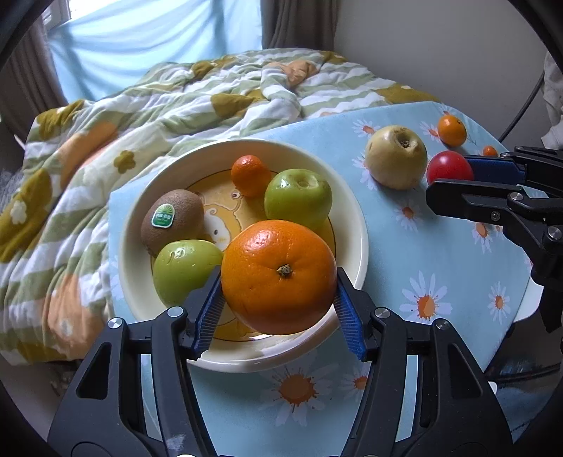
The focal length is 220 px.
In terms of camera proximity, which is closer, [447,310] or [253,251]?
[253,251]

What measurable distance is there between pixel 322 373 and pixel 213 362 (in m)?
0.082

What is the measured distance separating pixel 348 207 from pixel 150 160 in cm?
53.1

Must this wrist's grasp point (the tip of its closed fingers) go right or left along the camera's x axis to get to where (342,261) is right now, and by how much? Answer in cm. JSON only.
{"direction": "right", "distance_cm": 4.8}

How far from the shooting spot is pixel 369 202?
210mm

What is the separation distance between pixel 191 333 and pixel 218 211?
5.44 inches

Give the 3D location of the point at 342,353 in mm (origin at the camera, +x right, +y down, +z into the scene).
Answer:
(48, 106, 136)

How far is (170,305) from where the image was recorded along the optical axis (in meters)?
0.109

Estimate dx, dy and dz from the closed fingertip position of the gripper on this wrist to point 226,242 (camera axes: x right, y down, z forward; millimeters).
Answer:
(-45, -12, 47)

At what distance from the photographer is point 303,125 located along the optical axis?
0.274 meters

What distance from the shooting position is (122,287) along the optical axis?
0.405ft

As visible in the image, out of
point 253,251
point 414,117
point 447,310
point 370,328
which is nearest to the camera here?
point 370,328

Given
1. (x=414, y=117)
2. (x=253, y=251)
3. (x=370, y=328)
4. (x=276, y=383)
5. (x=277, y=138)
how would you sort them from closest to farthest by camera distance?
(x=370, y=328)
(x=253, y=251)
(x=276, y=383)
(x=277, y=138)
(x=414, y=117)

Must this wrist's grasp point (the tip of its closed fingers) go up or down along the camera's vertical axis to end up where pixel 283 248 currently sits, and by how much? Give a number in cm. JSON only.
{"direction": "up", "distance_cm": 2.1}

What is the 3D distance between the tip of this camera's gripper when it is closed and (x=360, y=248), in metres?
0.061

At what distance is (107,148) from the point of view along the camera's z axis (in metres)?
0.456

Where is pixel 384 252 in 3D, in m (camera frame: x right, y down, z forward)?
(0.096, 0.035, 0.181)

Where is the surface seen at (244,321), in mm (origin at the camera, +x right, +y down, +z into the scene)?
(-16, 47, 87)

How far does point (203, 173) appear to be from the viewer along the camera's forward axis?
0.680 feet

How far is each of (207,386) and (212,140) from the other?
52.7 centimetres

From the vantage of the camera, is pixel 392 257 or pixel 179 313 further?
pixel 392 257

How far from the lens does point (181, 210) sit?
155 mm

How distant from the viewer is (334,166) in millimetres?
235

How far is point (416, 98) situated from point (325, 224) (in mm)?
640

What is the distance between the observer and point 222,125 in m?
0.567

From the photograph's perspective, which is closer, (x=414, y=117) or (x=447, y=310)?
(x=447, y=310)

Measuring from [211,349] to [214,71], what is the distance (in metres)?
1.014
